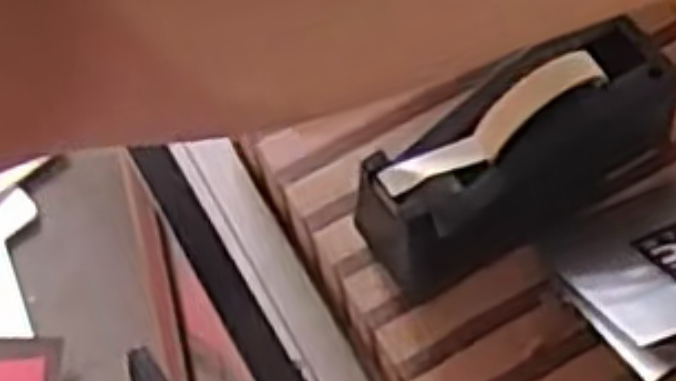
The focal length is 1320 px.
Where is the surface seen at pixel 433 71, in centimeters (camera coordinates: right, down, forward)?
(2.2, -2.7, 30.4)

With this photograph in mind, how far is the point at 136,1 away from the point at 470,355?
0.55 meters

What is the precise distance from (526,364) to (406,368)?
0.07 m

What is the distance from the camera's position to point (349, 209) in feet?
2.87

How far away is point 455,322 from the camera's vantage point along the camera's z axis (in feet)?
2.69

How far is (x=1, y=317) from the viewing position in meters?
1.73

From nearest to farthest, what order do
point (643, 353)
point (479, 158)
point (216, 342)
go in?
point (643, 353), point (479, 158), point (216, 342)

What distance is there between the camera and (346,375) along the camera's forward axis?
35.81 inches

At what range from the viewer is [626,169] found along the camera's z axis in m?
0.85

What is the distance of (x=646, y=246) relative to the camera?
0.77 metres

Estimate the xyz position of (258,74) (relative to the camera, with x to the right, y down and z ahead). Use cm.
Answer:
(-1.8, -2.7, 30.8)

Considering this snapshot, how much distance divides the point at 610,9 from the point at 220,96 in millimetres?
92

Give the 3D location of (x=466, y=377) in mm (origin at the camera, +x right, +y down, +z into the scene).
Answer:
(79, 115, 807)

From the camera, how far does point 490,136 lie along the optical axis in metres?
0.78

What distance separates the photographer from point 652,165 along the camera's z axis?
0.86 meters

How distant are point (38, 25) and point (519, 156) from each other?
1.719 feet

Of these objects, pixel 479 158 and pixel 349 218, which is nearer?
pixel 479 158

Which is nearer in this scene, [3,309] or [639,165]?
[639,165]

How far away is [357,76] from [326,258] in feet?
1.87

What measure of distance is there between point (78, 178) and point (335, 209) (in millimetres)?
962

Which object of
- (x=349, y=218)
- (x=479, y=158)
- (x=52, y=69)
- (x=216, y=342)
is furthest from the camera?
(x=216, y=342)

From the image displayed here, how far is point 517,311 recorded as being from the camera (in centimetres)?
82.4

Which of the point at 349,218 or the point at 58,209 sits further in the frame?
the point at 58,209
